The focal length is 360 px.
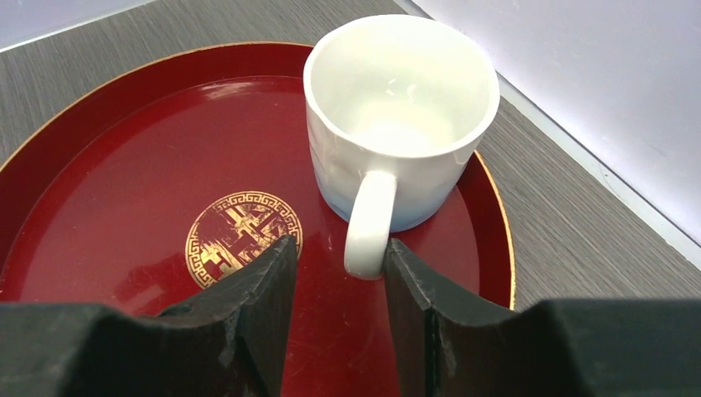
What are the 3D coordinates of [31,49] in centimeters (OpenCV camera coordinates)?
(-26.7, -13.0, 30.0)

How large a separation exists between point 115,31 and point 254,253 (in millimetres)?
254

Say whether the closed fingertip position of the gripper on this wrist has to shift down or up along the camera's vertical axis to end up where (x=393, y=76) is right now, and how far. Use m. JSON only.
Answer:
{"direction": "up", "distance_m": 0.083}

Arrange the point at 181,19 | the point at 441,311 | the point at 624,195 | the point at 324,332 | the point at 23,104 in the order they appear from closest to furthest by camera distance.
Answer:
the point at 441,311, the point at 324,332, the point at 624,195, the point at 23,104, the point at 181,19

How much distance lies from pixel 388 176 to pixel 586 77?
19.7 centimetres

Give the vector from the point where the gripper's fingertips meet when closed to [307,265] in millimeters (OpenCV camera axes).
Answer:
(-20, 19, 59)

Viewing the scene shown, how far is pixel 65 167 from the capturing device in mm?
240

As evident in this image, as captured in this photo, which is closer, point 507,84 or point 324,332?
point 324,332

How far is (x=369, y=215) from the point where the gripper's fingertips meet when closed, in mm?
22

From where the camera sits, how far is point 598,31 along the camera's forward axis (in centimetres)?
22.8

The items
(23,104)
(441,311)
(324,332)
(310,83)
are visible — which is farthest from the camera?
(23,104)

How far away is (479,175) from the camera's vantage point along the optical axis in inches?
8.54

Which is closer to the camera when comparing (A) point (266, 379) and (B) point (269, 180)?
(A) point (266, 379)

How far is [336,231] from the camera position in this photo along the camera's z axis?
219 millimetres

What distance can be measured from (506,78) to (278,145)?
0.20m

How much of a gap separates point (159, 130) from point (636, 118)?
1.074 ft

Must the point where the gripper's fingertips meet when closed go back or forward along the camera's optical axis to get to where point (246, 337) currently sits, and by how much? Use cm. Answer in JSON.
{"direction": "back", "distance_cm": 7.8}

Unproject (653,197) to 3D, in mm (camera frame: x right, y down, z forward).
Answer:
(208, -4, 239)

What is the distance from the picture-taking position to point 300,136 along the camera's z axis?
0.25 m

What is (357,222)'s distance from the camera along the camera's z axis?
13.6cm

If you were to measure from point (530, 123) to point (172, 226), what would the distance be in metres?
0.26

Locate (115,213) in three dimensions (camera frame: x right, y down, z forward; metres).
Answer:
(-0.146, 0.007, 0.225)

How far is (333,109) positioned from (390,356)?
0.13 m

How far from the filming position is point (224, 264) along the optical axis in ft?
0.69

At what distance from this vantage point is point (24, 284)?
0.666 feet

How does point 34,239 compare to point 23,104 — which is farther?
point 23,104

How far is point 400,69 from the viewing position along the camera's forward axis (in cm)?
18.2
